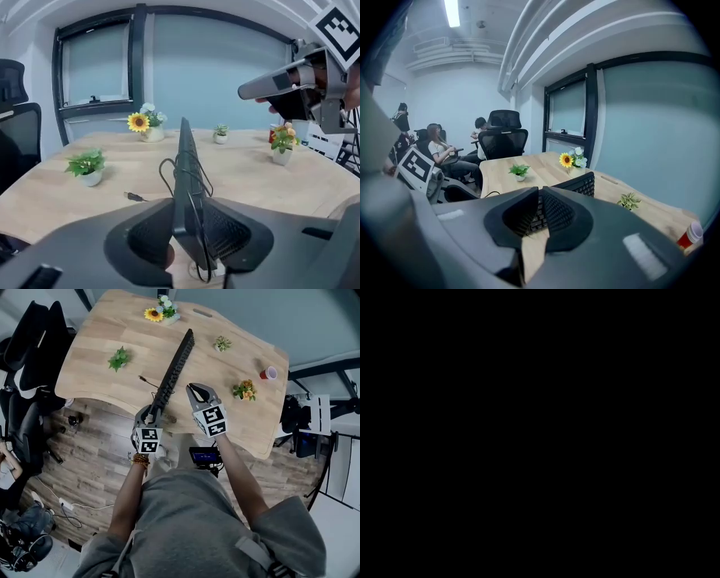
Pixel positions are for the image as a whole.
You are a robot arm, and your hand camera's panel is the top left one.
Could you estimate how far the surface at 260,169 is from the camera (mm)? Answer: 338
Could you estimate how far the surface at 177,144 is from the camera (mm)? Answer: 548
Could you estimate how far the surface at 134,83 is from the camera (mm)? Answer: 850
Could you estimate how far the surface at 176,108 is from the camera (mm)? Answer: 1054
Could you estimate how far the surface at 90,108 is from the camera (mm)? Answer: 927
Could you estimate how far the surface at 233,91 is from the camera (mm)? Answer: 1006
